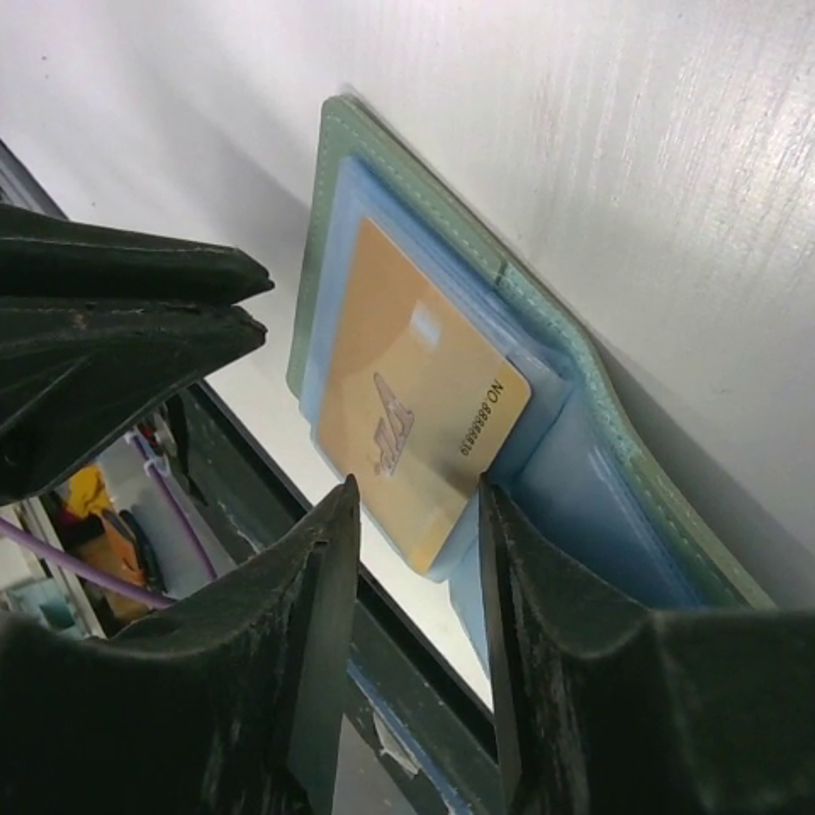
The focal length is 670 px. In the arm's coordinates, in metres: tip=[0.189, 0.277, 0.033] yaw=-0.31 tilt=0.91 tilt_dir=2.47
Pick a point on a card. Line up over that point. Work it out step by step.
Card: pixel (425, 403)
Spot straight below the gripper: (451, 481)
Offset right in the image ≈ -0.009 m
Offset up in the image ≈ 0.017 m
Image right, in the arm's axes = (cos(yaw), sin(yaw)) = (cos(-0.31), sin(-0.31)) = (0.952, -0.305)
Image up, in the arm's axes = (-sin(yaw), cos(yaw)) = (0.305, 0.952)
Move = offset right * image right + offset up * image up = -0.009 * (0.952, -0.305) + 0.017 * (0.305, 0.952) = (-0.003, 0.019) m
Goal = tip + move = (0.189, 0.277) + (-0.003, 0.019) = (0.186, 0.296) m
Length of the move = sqrt((-0.003)^2 + 0.019^2) = 0.019 m
Lined up before the move (within 0.02 m)? 0.019 < 0.02, so yes
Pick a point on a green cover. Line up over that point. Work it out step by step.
Green cover: pixel (352, 131)
Spot straight below the gripper: (451, 481)
Offset right in the image ≈ -0.038 m
Offset up in the image ≈ 0.070 m
Image right, in the arm's axes = (cos(yaw), sin(yaw)) = (cos(-0.31), sin(-0.31)) = (0.952, -0.305)
Image up, in the arm's axes = (-sin(yaw), cos(yaw)) = (0.305, 0.952)
Move = offset right * image right + offset up * image up = -0.038 * (0.952, -0.305) + 0.070 * (0.305, 0.952) = (-0.015, 0.078) m
Goal = tip + move = (0.189, 0.277) + (-0.015, 0.078) = (0.174, 0.355) m
Length of the move = sqrt((-0.015)^2 + 0.078^2) = 0.079 m
Lined up before the move (within 0.02 m)? 0.079 >= 0.02, so no
